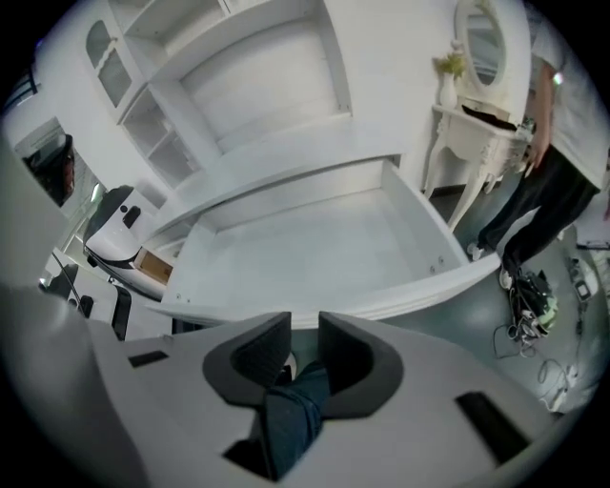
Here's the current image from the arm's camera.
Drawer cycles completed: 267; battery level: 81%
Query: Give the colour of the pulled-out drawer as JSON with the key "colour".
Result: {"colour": "white"}
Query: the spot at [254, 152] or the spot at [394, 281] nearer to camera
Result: The spot at [394, 281].
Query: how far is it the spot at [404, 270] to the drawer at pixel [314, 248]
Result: 0.183 m.
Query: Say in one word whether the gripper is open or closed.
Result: Open
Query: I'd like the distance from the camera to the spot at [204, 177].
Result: 0.500 m.
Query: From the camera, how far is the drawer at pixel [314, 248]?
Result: 0.307 m.
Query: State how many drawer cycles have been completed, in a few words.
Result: 267 drawer cycles
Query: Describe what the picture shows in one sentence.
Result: A fisheye view from a gripper shows an open, empty white drawer beneath white shelving, with a white dressing table and mirror and a person in dark trousers standing to the right.
